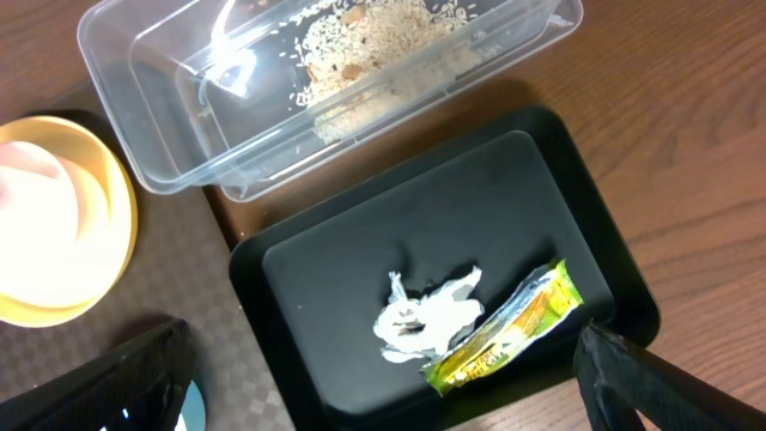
- How far into the scene is the yellow plate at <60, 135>, counting from the camera?
- In camera coordinates, the yellow plate has a depth of 35 cm.
- How big is the gap between the gripper tips and the snack wrapper at <546, 298>?
- The snack wrapper at <546, 298> lies roughly 23 cm from the fingertips.
- What is the separation between the fingertips and the white tissue?
- Distance from the claw tips to the white tissue is estimated at 22 cm.
- Does the black tray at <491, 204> lie closer than 10 cm to the tips of the claw?
- no
- Is the yellow plate sitting left or right of the fingertips?
- From the hand's current position, the yellow plate is to the left.
